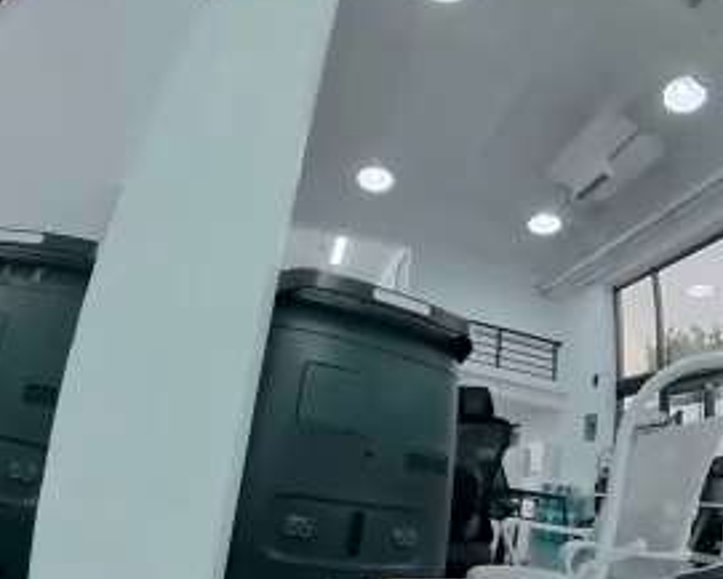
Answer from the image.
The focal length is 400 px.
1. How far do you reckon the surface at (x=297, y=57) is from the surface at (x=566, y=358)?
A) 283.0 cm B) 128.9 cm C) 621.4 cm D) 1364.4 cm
C)
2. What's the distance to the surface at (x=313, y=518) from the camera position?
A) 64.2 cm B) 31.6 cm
A)
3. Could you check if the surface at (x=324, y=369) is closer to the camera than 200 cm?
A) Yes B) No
A)
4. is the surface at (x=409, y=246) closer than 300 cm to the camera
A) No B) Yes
A)
